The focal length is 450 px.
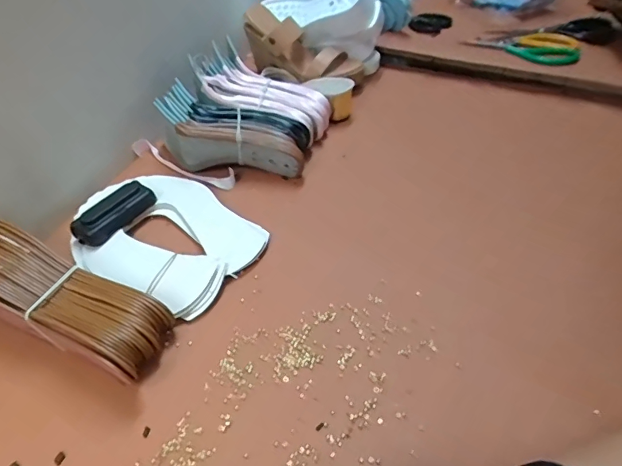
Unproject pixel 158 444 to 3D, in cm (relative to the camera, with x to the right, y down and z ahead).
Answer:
(-13.7, 19.0, 40.9)

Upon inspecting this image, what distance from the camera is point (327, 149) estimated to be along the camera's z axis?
2.349 ft

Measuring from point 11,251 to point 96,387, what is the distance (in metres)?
0.169

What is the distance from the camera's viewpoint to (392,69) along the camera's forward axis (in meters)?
0.841

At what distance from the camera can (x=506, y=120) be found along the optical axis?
837 mm

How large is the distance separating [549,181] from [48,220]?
2.864ft

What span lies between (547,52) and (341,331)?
1.991ft

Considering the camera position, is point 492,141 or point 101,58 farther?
point 492,141

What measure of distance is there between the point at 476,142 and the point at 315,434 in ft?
2.286

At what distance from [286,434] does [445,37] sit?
2.381 ft

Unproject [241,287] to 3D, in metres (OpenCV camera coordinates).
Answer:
(-0.080, 0.063, 0.523)

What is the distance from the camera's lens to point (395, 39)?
0.871 metres

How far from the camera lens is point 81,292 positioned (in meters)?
0.465

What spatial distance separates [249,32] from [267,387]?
0.626 m

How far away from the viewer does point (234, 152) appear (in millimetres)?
633

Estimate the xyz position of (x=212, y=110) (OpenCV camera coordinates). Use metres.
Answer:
(-0.142, -0.176, 0.655)

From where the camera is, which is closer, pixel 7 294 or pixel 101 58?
pixel 7 294

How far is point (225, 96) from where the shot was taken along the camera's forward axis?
0.683 meters

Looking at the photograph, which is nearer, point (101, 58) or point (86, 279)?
point (86, 279)

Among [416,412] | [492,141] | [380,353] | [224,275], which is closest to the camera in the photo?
[416,412]

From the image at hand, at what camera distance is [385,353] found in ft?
1.505

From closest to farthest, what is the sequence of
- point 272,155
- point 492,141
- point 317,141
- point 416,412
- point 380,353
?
point 416,412
point 380,353
point 272,155
point 317,141
point 492,141

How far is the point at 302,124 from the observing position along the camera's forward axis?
654 millimetres
